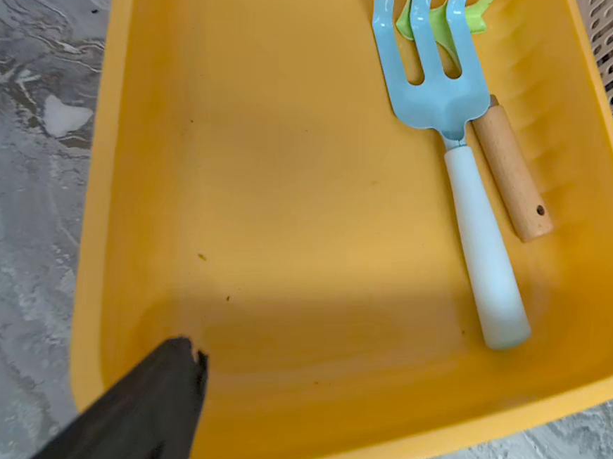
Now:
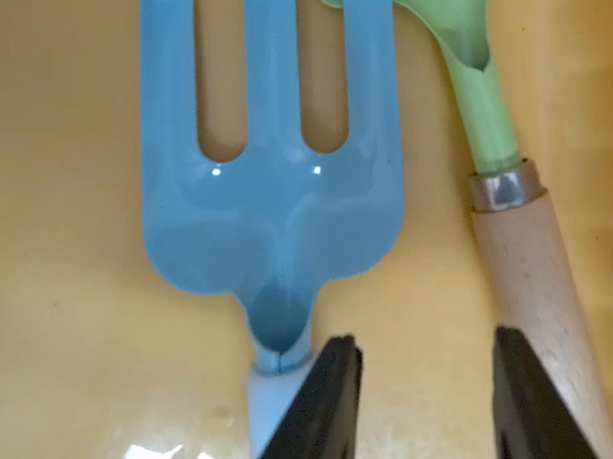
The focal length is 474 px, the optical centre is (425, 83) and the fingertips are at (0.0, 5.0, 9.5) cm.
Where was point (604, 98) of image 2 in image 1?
[517, 76]
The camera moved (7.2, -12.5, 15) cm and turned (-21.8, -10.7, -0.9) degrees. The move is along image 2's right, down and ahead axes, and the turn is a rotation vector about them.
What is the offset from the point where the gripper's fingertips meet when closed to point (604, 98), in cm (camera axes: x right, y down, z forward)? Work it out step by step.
In image 1: (517, 76)
Lens distortion: small
Corrected for the turn = (517, 76) rotated by (21.8, 10.7, 0.9) degrees = (629, -119)
Shift in y = -119 - 98 = -217 px
Pixels from centre = -119 - 83 = -202 px
Depth = (focal length * move down - pixels from centre * move ahead) / shift = (474 * (-12.5) - (-202) * 15) / (-217) = (-5925 - (-3030)) / (-217) = -2895 / (-217) = 13.3 cm
Right of the camera = (x - centre x) * depth / focal length = (604 - 425) * 13.3 / 474 = 5.0 cm
Down from the camera = (y - centre y) * depth / focal length = (98 - 83) * 13.3 / 474 = 0.4 cm
Offset = (right, down, depth) - fingertips = (5.0, 0.4, 13.3) - (0.0, 5.0, 9.5) = (5.0, -4.6, 3.8) cm
Between the fingers? no
